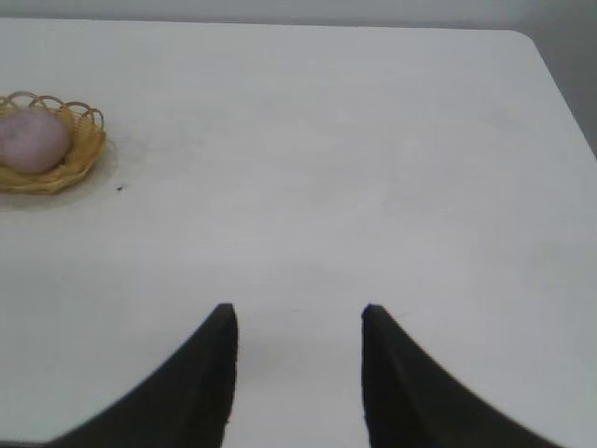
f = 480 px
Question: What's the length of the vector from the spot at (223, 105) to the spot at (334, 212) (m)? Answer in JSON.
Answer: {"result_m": 0.198}

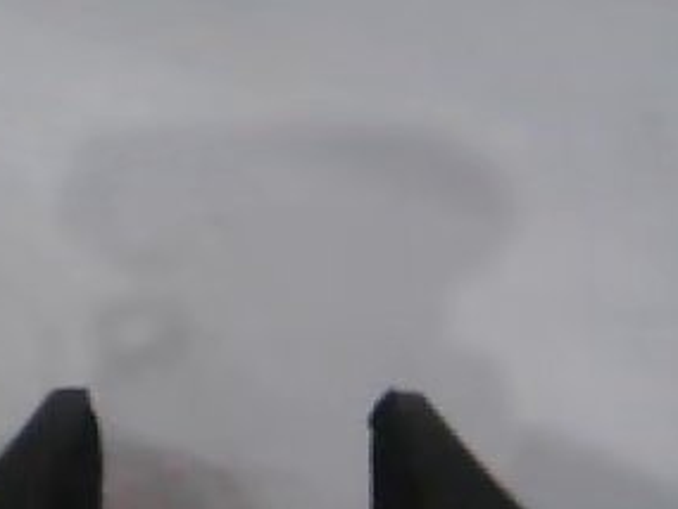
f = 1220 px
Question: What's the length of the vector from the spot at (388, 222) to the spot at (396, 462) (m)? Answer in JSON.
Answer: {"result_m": 0.136}

